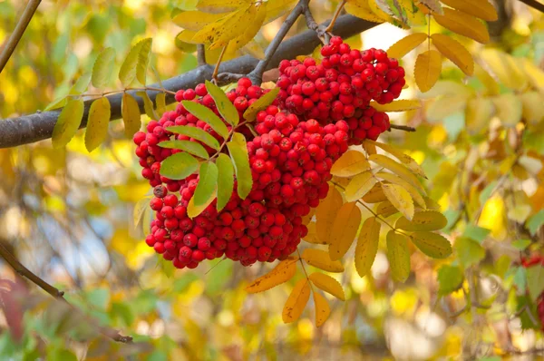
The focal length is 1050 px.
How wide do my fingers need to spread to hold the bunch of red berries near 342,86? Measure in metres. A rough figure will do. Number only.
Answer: 0.08
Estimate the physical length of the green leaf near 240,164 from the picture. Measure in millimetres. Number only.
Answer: 40
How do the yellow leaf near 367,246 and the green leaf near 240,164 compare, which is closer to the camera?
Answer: green leaf
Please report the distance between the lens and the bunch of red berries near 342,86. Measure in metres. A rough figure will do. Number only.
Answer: 0.67
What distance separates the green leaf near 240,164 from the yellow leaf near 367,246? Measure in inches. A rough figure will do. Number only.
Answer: 6
